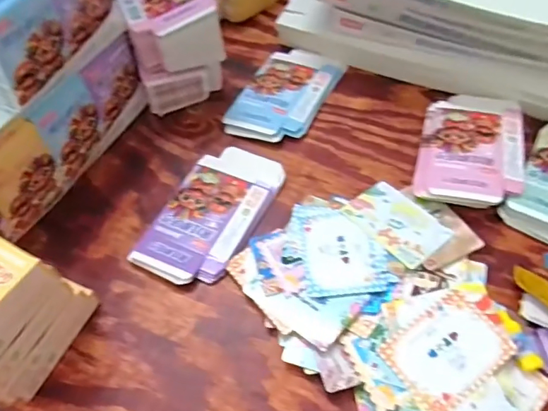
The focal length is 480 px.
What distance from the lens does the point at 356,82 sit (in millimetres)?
558

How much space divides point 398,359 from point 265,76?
0.35m

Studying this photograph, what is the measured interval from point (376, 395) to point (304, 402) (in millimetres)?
54

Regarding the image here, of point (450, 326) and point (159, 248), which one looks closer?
point (450, 326)

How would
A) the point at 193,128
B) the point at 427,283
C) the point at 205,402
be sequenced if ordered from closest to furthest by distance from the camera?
the point at 205,402, the point at 427,283, the point at 193,128

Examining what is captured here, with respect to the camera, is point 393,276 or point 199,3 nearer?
point 393,276

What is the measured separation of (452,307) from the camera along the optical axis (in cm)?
38.3

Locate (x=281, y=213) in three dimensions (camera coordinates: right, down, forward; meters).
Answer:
(0.007, 0.008, 0.460)

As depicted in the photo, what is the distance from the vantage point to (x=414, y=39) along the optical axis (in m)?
0.52

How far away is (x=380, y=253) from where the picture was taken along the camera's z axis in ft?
1.37

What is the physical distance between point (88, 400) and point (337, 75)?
41.6 centimetres

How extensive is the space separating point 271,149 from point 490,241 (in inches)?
8.98

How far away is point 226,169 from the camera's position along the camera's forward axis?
0.48 meters

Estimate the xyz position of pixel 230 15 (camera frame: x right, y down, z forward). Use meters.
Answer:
(-0.055, -0.240, 0.613)

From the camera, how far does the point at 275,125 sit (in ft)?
1.67

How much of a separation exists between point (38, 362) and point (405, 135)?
0.40 metres

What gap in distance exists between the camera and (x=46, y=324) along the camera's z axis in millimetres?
357

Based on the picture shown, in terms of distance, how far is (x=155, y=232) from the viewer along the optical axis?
0.45 meters

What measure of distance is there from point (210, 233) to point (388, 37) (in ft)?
0.96

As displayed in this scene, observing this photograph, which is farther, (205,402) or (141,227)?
(141,227)

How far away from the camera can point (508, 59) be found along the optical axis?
0.50m

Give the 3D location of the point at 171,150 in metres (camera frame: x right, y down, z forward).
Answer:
(-0.108, -0.058, 0.510)

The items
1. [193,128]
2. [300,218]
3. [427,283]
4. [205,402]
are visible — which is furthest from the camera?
[193,128]
